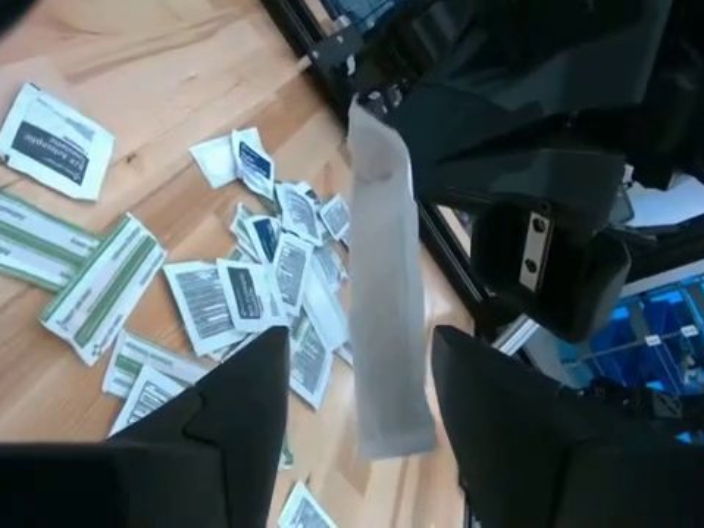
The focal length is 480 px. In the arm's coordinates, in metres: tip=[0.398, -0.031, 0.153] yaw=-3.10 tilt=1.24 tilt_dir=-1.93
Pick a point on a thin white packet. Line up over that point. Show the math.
Thin white packet: pixel (387, 294)
Going straight down, the gripper lands at: (49, 489)
Gap right in the picture ≈ -0.002 m
Gap up in the picture ≈ 0.010 m
Picture right, in the arm's axes = (cos(yaw), sin(yaw)) = (cos(-3.10), sin(-3.10)) = (-0.999, -0.042)
Picture up, in the arm's axes = (-sin(yaw), cos(yaw)) = (0.042, -0.999)
Move = gap right × picture right + gap up × picture up = -0.002 × (-0.999, -0.042) + 0.010 × (0.042, -0.999) = (0.002, -0.010) m
New position = tip + move = (0.398, -0.031) + (0.002, -0.010) = (0.400, -0.041) m
Distance to move = √(0.002² + (-0.010)²) = 0.010 m
Lined up before moving (within 0.02 m)? 0.010 < 0.02, so yes
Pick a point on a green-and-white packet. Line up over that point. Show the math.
Green-and-white packet: pixel (87, 312)
Going straight down, the gripper lands at: (49, 489)
Gap right in the picture ≈ -0.013 m, ignoring height (the point only appears right of the landing spot because of the viewpoint)
Gap up in the picture ≈ 0.079 m
Picture right, in the arm's axes = (cos(yaw), sin(yaw)) = (cos(-3.10), sin(-3.10)) = (-0.999, -0.042)
Picture up, in the arm's axes = (-sin(yaw), cos(yaw)) = (0.042, -0.999)
Move = gap right × picture right + gap up × picture up = -0.013 × (-0.999, -0.042) + 0.079 × (0.042, -0.999) = (0.016, -0.078) m
New position = tip + move = (0.398, -0.031) + (0.016, -0.078) = (0.414, -0.109) m
Distance to move = √(0.016² + (-0.078)²) = 0.080 m
Lined up before moving (within 0.02 m)? 0.080 ≥ 0.02, so no
